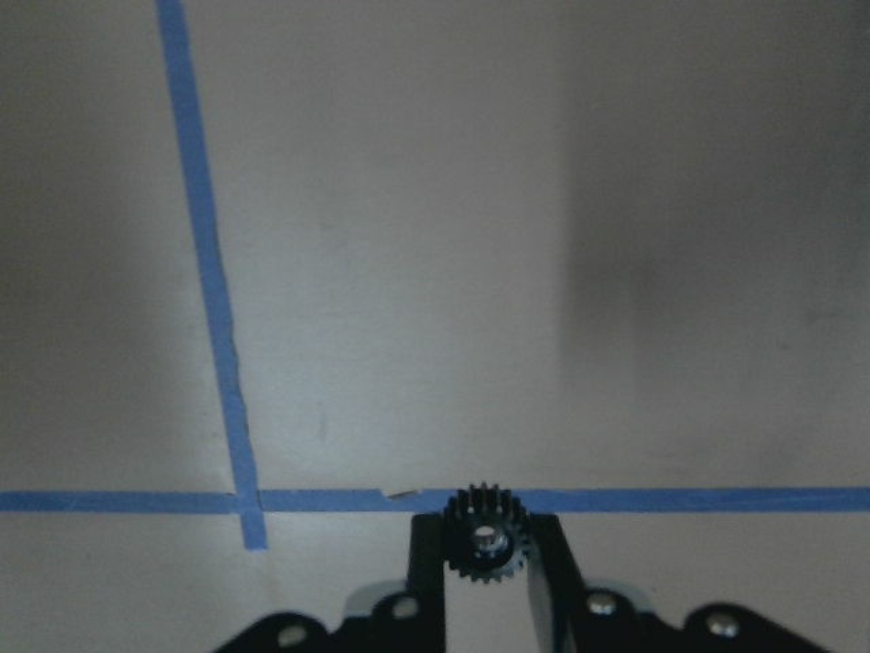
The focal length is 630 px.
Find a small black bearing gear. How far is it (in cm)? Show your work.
Pixel: (487, 543)
Opposite edges: (485, 483), (488, 581)
Size in pixels = √((488 − 485)² + (581 − 483)²) = 98 px
Real size ≈ 2.4 cm
Distance from the camera = focal length × real size / size in pixels = 630 × 2.4 / 98 = 15.4 cm
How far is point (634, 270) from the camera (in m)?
0.215
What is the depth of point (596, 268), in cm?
21.7
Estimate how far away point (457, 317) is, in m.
0.226
